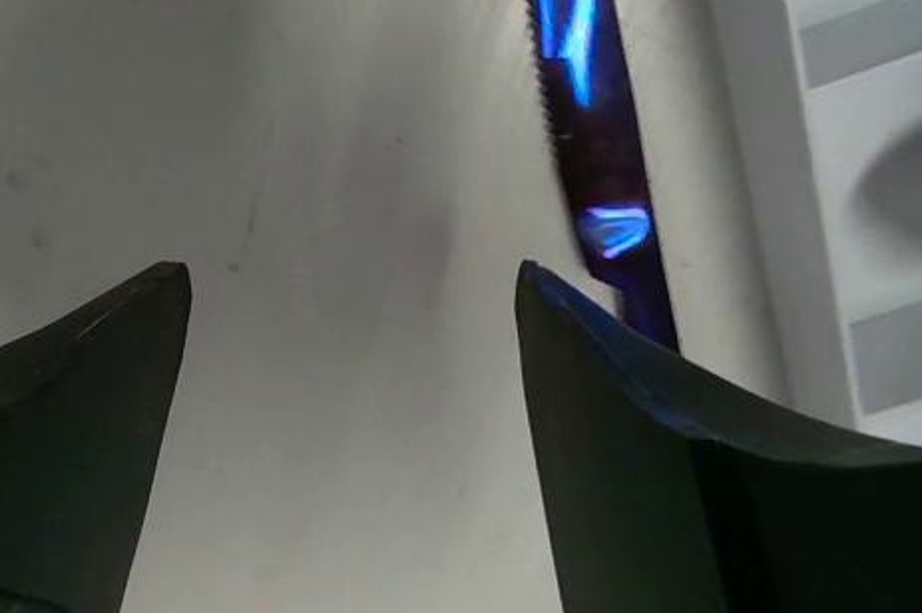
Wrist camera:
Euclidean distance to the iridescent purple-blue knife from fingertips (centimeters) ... 7.3
